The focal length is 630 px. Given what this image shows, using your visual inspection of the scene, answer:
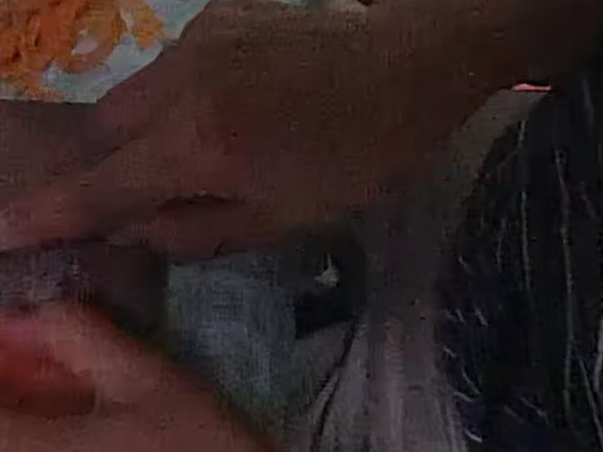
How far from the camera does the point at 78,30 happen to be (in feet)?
0.905

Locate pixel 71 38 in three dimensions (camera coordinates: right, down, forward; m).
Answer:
(-0.107, -0.087, 0.276)

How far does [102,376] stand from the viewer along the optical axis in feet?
0.555

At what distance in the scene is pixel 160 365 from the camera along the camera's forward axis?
0.177m

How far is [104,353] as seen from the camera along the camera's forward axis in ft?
0.578

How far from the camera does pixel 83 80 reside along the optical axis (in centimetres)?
27.6

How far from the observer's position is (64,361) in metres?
0.171

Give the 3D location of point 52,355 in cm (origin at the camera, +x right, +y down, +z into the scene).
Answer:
(-7.0, 3.6, 17.2)

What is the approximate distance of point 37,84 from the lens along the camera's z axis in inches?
10.72

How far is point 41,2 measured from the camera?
272 mm

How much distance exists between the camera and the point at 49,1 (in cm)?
27.3
